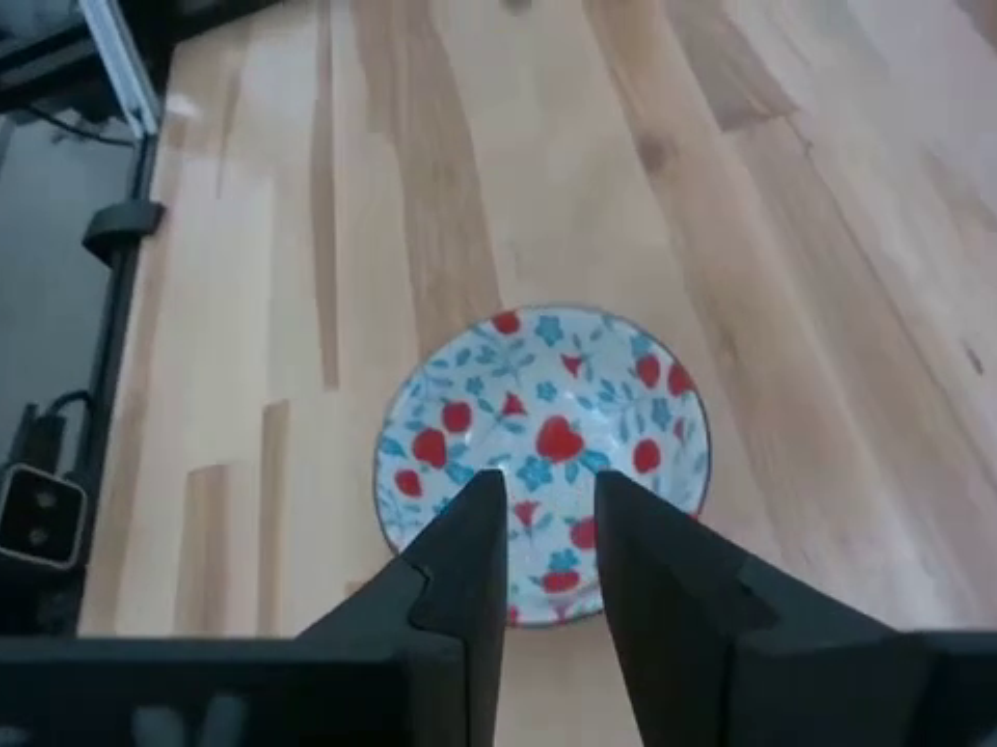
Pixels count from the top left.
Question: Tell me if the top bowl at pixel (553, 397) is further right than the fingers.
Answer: Yes.

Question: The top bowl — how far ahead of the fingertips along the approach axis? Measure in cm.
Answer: 16.9

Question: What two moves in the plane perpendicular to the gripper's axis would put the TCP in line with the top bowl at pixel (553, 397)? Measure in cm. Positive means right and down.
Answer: (1.9, 5.3)

